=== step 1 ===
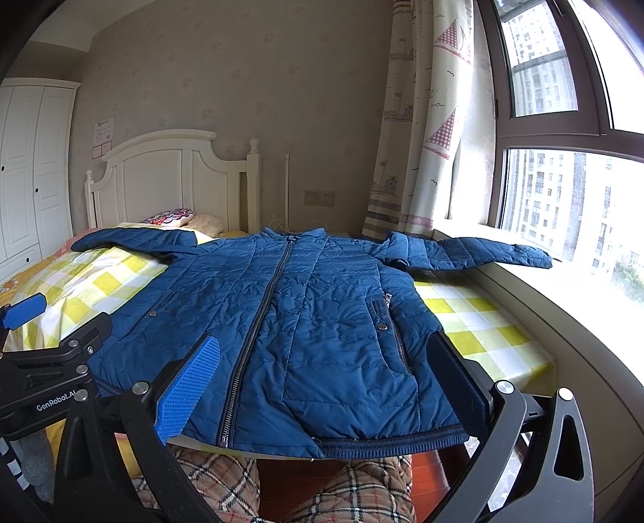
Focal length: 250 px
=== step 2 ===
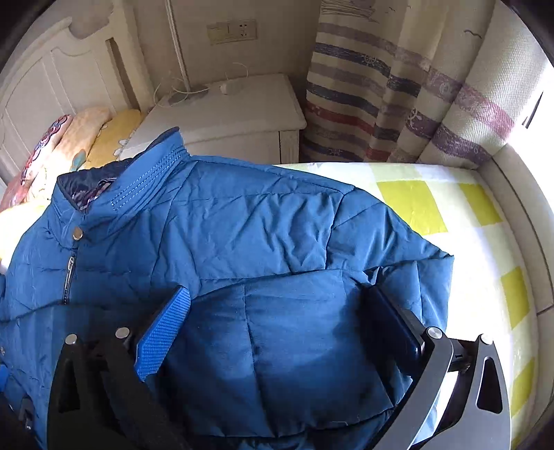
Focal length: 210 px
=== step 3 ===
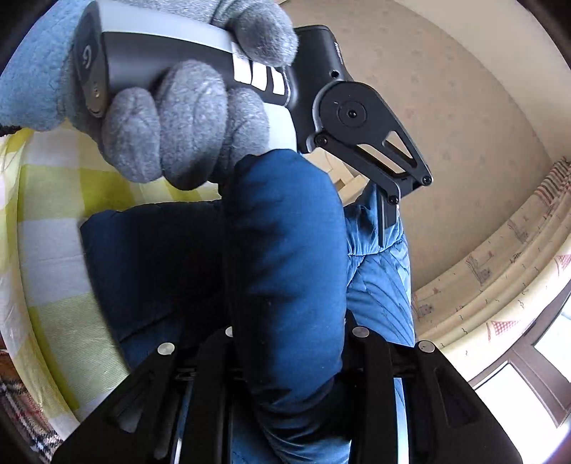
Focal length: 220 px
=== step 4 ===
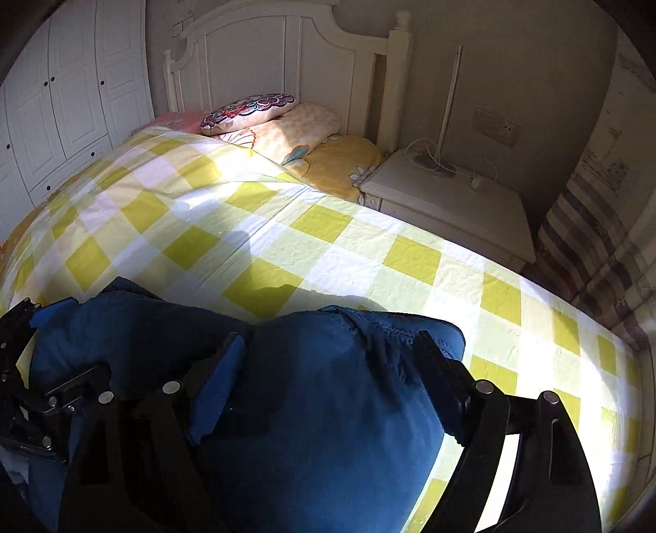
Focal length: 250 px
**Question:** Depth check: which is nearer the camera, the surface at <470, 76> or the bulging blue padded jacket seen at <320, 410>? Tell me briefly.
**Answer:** The bulging blue padded jacket seen at <320, 410>, I think.

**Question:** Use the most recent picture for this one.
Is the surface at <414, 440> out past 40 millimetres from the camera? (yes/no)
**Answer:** Yes

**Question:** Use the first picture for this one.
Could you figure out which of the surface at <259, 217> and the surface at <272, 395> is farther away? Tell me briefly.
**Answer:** the surface at <259, 217>

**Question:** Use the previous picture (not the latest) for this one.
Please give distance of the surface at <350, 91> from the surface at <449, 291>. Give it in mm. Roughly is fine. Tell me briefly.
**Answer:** Roughly 1089 millimetres in a straight line.

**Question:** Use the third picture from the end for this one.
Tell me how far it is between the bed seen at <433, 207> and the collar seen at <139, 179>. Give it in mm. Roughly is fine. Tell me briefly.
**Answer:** It comes to 242 millimetres.

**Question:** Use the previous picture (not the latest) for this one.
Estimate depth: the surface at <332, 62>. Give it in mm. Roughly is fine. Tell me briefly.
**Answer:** It's 104 millimetres away.

